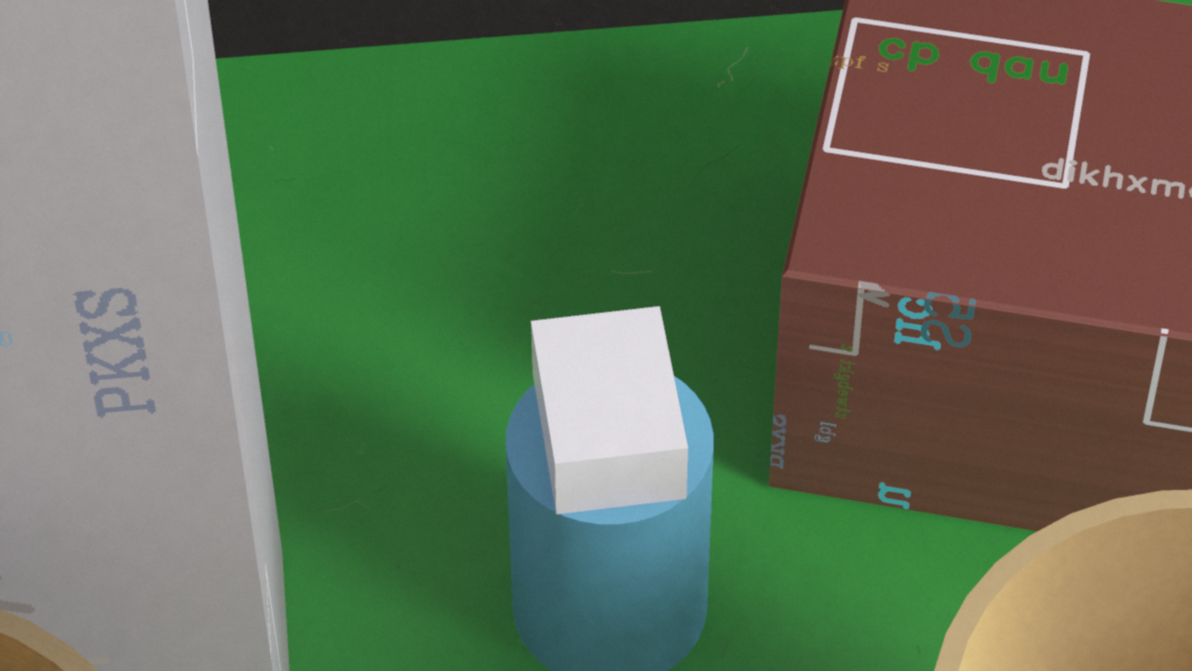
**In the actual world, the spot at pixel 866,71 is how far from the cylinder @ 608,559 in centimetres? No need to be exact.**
About 9 centimetres.

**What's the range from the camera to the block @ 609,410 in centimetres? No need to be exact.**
About 49 centimetres.

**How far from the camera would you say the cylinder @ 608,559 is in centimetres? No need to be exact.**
About 50 centimetres.

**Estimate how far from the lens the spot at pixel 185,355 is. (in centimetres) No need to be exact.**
About 41 centimetres.

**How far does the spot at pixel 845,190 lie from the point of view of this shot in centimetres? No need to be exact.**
About 51 centimetres.

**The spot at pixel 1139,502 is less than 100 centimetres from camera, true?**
Yes.

